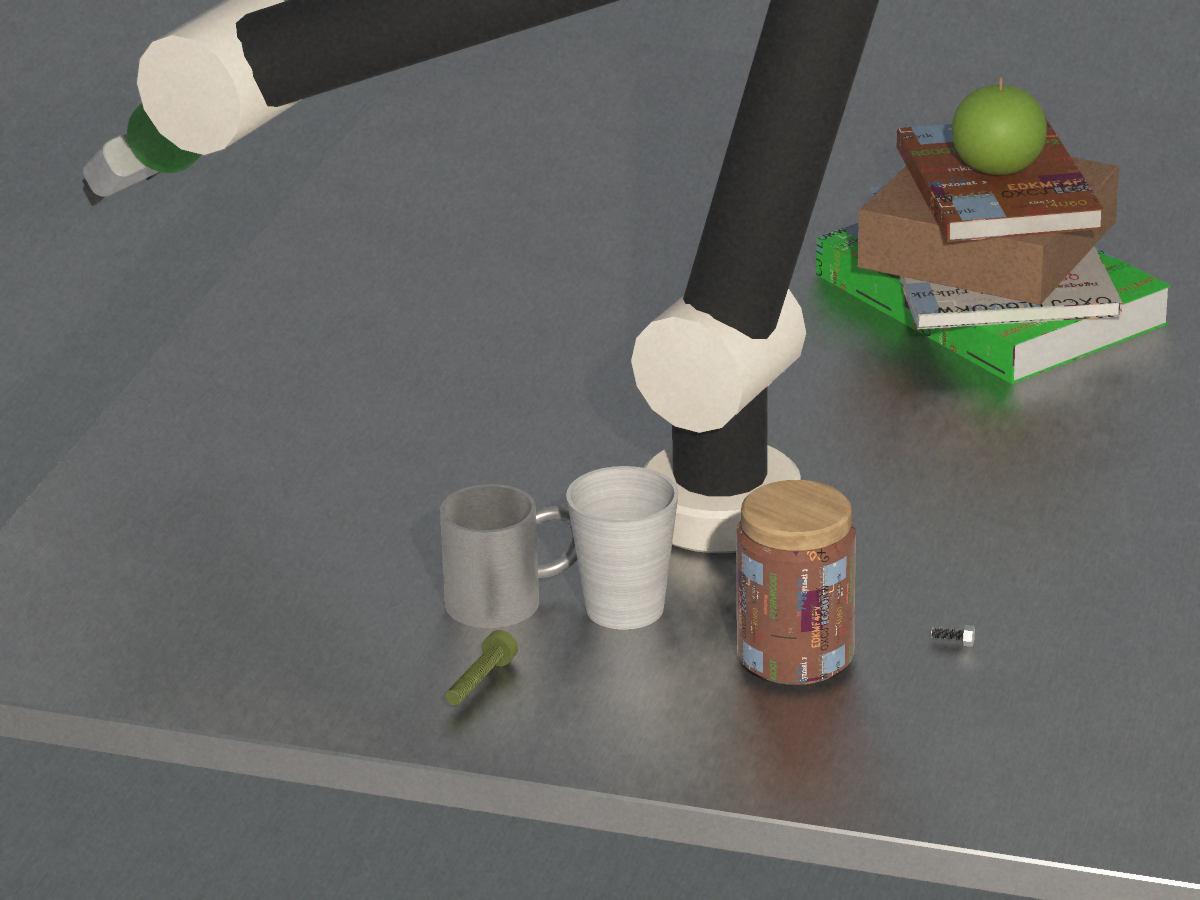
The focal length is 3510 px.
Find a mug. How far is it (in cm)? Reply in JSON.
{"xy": [495, 554], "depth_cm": 240.1}
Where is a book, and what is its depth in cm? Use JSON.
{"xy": [998, 197], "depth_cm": 274.9}
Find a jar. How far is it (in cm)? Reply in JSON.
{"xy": [796, 582], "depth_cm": 231.2}
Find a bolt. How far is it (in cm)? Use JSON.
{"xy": [956, 634], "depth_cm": 239.4}
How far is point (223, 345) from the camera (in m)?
2.81
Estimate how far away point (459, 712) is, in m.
2.34
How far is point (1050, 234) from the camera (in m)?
2.73
